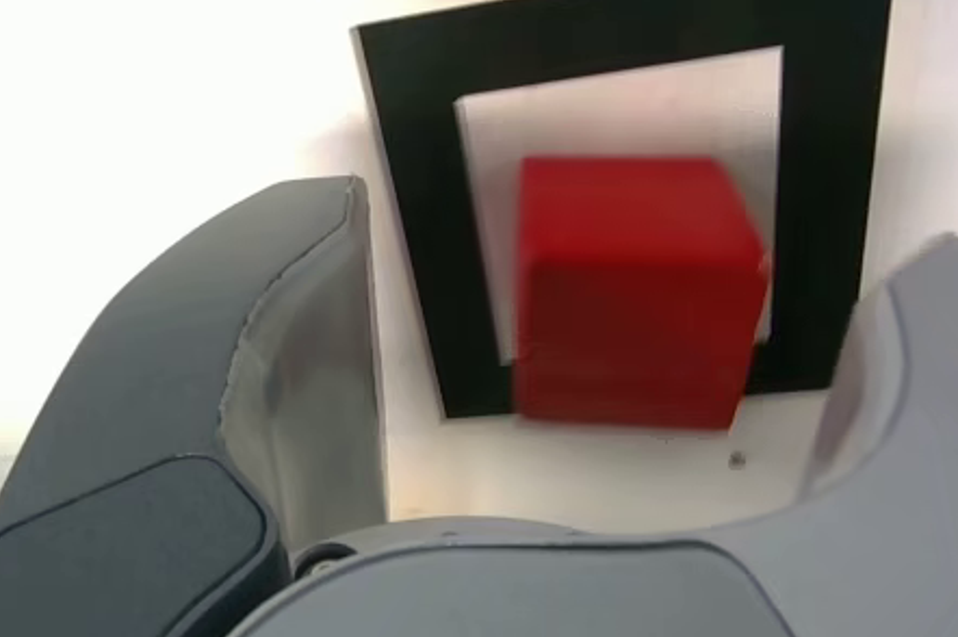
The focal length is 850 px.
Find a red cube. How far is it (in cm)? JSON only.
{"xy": [640, 252], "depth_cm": 14.5}
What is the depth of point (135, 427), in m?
0.08
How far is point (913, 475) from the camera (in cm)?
6.3
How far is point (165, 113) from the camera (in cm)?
18.3
